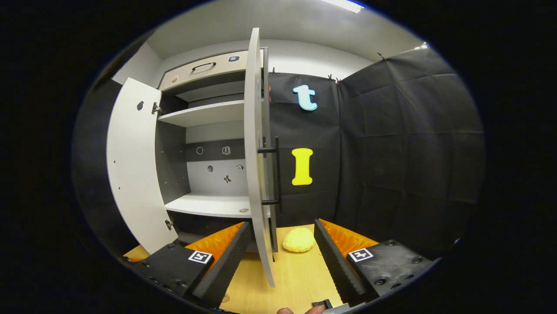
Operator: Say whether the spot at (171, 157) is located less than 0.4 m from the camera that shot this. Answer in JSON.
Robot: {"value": false}
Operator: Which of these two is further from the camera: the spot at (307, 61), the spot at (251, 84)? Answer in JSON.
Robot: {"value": "spot at (307, 61)"}
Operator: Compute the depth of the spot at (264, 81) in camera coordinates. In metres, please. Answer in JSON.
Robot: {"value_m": 0.419}
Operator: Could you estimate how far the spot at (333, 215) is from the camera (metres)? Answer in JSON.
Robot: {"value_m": 1.179}
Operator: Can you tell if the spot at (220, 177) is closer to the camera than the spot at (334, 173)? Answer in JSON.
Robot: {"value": true}
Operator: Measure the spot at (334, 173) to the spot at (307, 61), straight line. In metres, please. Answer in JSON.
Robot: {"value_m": 1.318}
